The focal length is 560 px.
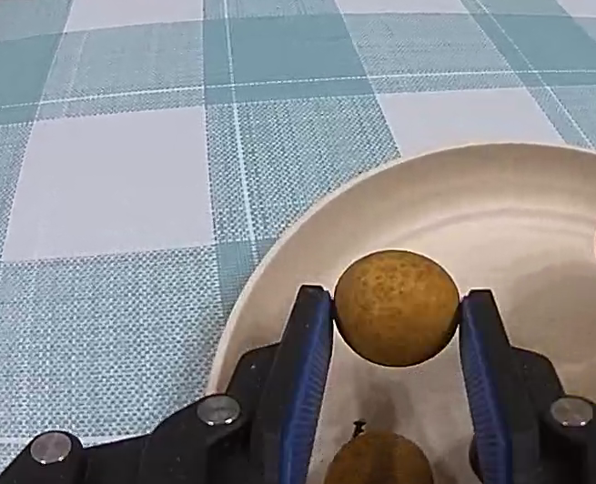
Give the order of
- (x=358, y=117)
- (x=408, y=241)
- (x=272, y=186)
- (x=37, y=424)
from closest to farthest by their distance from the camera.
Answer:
(x=37, y=424)
(x=408, y=241)
(x=272, y=186)
(x=358, y=117)

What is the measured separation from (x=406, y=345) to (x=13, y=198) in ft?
0.51

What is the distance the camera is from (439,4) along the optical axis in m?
0.30

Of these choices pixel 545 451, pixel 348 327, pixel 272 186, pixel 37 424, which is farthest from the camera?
pixel 272 186

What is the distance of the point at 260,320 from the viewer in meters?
0.14

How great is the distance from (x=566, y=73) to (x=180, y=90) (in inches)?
7.68

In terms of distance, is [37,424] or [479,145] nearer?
[37,424]

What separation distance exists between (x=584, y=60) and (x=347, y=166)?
0.17 meters

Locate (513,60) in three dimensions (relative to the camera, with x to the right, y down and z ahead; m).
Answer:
(0.111, -0.093, 0.264)

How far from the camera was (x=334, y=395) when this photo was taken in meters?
0.15

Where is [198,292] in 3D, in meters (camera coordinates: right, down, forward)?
(-0.031, 0.016, 0.174)

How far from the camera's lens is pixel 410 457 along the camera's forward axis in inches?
4.64

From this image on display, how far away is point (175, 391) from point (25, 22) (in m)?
0.23

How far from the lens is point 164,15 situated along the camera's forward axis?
276mm

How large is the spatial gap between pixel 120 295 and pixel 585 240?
158mm

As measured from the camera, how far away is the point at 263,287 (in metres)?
0.14

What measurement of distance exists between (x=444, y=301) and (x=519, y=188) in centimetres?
8.3

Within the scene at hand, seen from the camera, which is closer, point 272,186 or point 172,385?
point 172,385

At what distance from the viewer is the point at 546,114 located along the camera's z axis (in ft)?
0.78

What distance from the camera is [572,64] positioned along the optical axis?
26.5 cm

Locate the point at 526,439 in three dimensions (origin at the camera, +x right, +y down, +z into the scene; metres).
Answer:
(0.033, 0.032, 0.077)

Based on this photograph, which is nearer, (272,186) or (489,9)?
(272,186)

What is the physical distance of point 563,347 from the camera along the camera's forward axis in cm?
15.8
